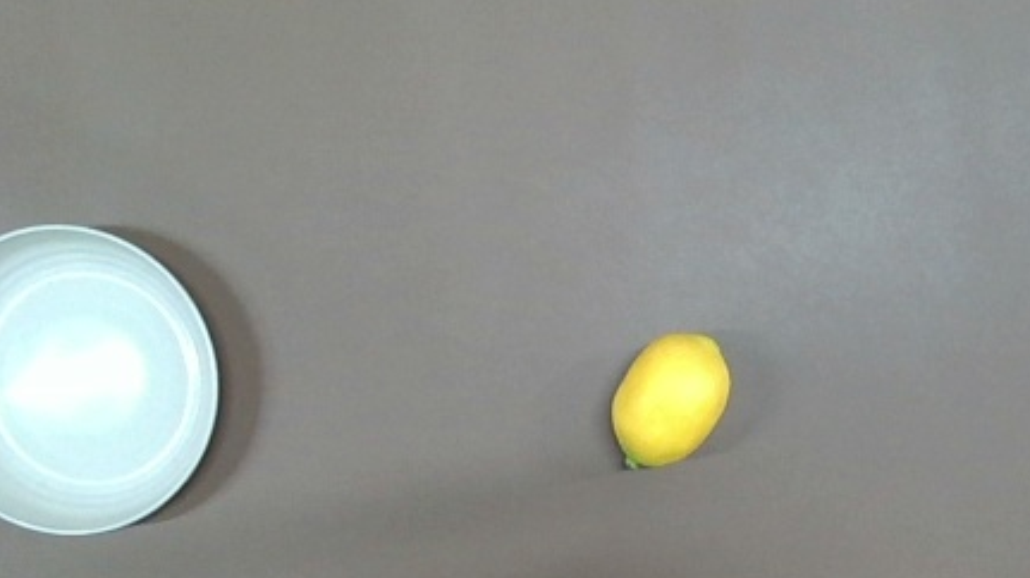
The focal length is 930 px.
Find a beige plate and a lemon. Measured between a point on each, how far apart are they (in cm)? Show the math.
Beige plate: pixel (68, 376), depth: about 59.8 cm
Lemon: pixel (672, 402), depth: about 54.2 cm
Offset in the image plane: about 39.3 cm
Depth offset = 59.8 - 54.2 = 5.6 cm
Distance = sqrt(offset in the image plane^2 + depth offset^2) = sqrt(39.3^2 + 5.6^2) = 39.7 cm
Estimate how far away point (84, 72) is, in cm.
59.2
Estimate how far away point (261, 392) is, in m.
0.605
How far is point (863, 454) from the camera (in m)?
0.599
